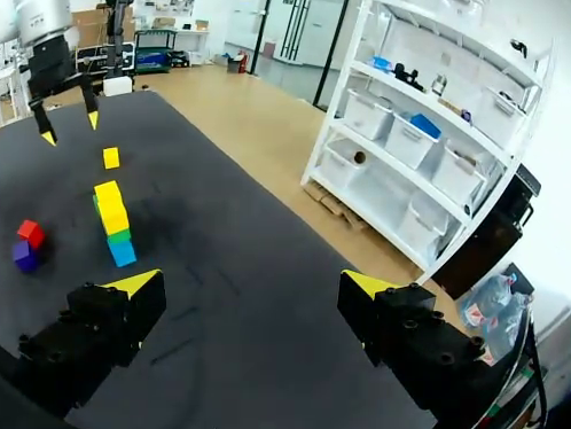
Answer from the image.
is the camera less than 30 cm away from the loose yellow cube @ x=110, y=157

no

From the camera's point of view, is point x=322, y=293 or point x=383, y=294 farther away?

point x=322, y=293

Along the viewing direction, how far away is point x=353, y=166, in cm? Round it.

148 cm

